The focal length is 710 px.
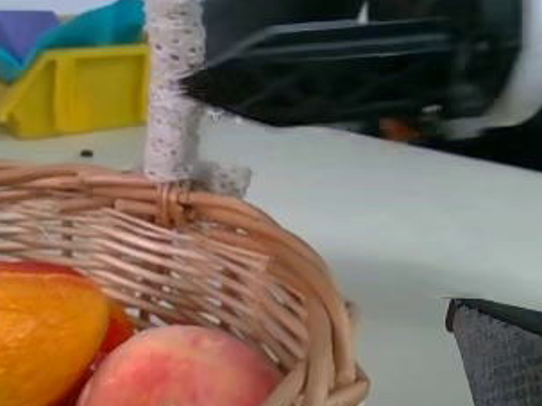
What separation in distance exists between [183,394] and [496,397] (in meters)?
0.111

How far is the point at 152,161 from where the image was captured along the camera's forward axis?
0.248m

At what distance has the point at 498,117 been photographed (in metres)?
0.230

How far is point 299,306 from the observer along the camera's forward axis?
204mm

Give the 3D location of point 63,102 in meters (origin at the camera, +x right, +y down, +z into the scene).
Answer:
(-0.179, -0.088, 0.603)

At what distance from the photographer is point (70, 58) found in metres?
0.590

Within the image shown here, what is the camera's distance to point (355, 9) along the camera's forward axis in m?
0.263

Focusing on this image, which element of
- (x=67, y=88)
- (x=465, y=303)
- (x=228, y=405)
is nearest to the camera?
(x=465, y=303)

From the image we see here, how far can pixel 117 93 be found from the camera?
2.113 ft

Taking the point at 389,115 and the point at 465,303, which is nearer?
the point at 465,303

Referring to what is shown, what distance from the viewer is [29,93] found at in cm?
57.8

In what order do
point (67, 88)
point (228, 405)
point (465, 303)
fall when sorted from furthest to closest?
1. point (67, 88)
2. point (228, 405)
3. point (465, 303)

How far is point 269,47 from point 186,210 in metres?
0.072

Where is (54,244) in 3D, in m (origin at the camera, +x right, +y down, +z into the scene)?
(-0.084, 0.016, 0.268)

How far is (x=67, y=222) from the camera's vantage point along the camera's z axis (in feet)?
0.875

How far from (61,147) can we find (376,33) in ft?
1.450

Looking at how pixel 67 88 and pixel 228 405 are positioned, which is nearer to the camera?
pixel 228 405

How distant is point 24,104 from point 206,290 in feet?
1.302

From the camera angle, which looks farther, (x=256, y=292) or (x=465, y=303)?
(x=256, y=292)

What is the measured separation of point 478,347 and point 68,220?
197mm

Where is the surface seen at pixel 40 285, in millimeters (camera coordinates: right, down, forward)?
(-68, 24, 201)

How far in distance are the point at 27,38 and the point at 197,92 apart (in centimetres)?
40.4

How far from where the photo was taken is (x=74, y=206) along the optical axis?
0.263m
